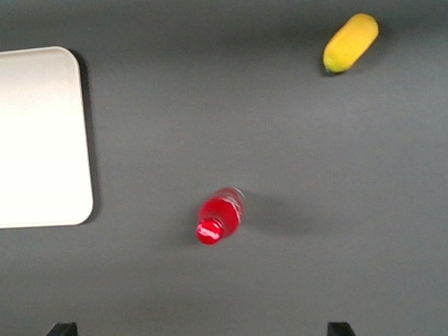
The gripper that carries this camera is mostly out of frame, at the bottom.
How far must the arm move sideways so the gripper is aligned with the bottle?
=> right 0.4 centimetres
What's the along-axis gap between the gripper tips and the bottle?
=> around 33.5 centimetres
